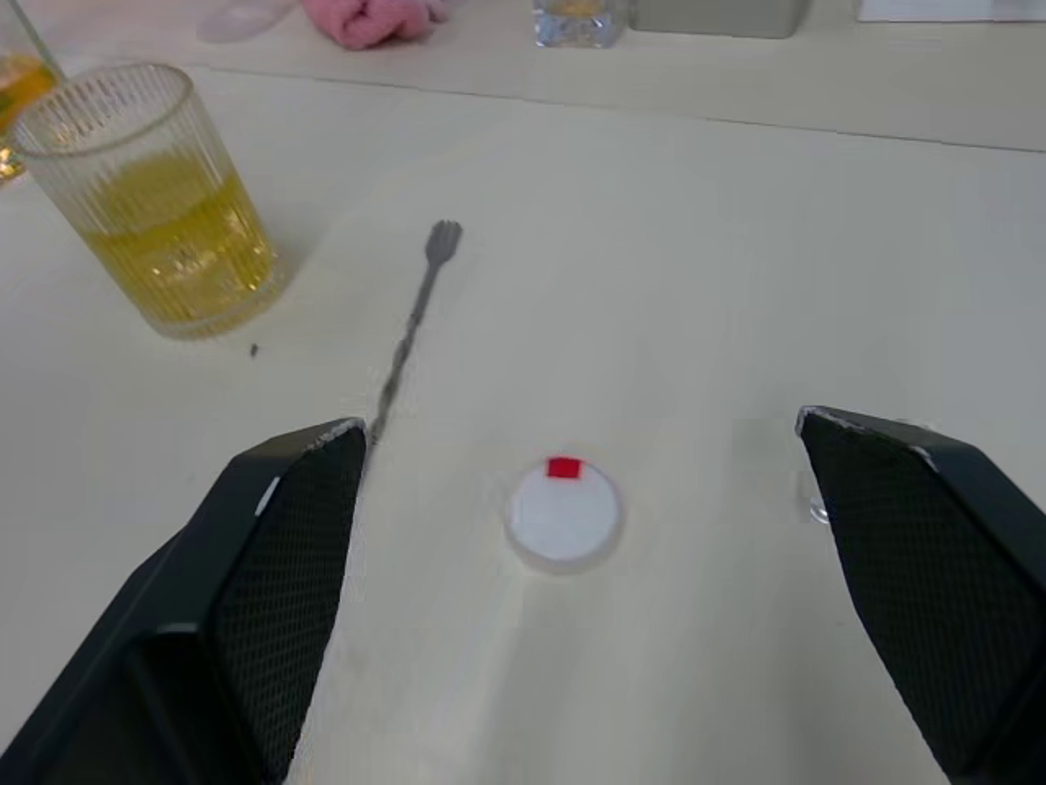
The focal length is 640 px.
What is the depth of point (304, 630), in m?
0.075
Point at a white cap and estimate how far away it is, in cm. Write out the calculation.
Pixel: (564, 514)
Edges: (540, 566), (591, 465)
Size in pixels = sqrt((591 - 540)^2 + (566 - 465)^2) = 113 px
True size ≈ 3.8 cm
Depth = focal length * true size / size in pixels = 640 * 3.8 / 113 = 21.5 cm
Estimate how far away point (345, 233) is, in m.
0.332
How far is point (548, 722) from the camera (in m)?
0.179
